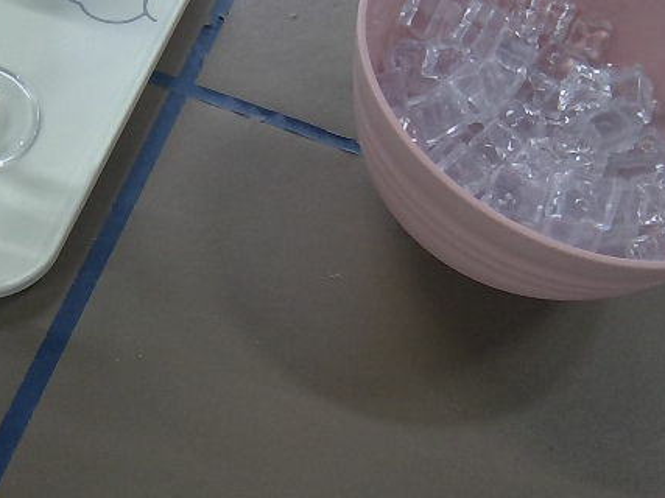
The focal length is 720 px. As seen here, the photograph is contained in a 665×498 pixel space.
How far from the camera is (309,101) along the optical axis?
40.6cm

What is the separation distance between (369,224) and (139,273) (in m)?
0.119

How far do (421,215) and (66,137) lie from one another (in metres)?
0.182

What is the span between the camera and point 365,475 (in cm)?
30.7

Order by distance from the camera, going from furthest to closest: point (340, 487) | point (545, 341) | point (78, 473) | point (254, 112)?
point (254, 112)
point (545, 341)
point (340, 487)
point (78, 473)

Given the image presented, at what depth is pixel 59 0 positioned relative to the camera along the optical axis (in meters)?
0.402

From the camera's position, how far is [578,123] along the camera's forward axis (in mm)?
357

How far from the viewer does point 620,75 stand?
0.376m

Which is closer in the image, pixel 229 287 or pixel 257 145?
pixel 229 287

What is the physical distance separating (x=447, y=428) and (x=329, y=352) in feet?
0.207

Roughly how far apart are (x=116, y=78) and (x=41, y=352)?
15.7 cm

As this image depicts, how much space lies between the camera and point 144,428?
295 millimetres

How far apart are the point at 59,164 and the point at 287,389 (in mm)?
156

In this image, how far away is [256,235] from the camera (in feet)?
1.165

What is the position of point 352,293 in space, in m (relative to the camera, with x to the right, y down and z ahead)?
(0.010, 0.022, 0.351)

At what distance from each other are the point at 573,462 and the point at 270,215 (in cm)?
18.4

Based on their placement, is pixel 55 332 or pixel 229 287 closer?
pixel 55 332

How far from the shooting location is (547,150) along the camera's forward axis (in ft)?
1.124

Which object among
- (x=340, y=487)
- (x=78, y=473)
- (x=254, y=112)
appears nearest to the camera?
(x=78, y=473)

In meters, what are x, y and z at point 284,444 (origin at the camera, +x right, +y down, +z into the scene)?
(-0.021, 0.084, 0.306)

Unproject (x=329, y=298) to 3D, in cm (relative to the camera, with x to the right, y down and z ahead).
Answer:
(-0.2, 2.4, 34.7)

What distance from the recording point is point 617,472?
0.335 m

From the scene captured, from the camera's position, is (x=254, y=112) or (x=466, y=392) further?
(x=254, y=112)
